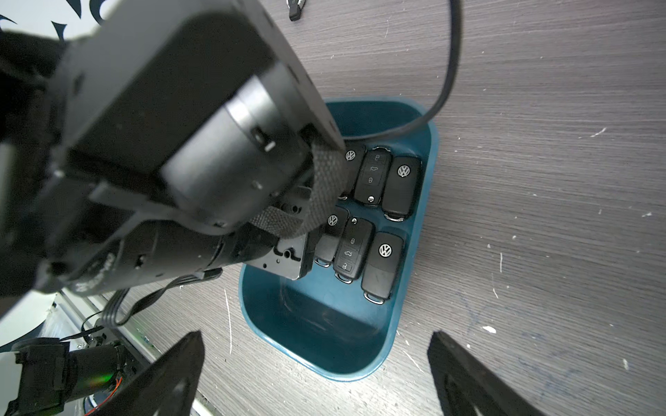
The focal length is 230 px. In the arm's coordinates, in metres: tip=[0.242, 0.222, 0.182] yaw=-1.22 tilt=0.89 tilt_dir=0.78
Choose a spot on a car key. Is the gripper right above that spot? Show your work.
Car key: pixel (403, 175)
Spot straight below the gripper: (399, 312)
Offset right in the picture ~ 0.021 m
Offset up in the picture ~ 0.129 m
Picture right, in the arm's axes = (cos(yaw), sin(yaw)) = (cos(-1.22), sin(-1.22)) = (0.344, -0.939)
Picture up, in the arm's axes = (-sin(yaw), cos(yaw)) = (0.939, 0.344)
Move = offset right * picture right + offset up * picture up = 0.021 * (0.344, -0.939) + 0.129 * (0.939, 0.344) = (0.128, 0.025) m
Goal = tip + move = (0.242, 0.222) + (0.128, 0.025) = (0.370, 0.247) m
Distance to move = sqrt(0.128**2 + 0.025**2) = 0.130 m
Lined up (within 0.02 m)? 0.130 >= 0.02, so no
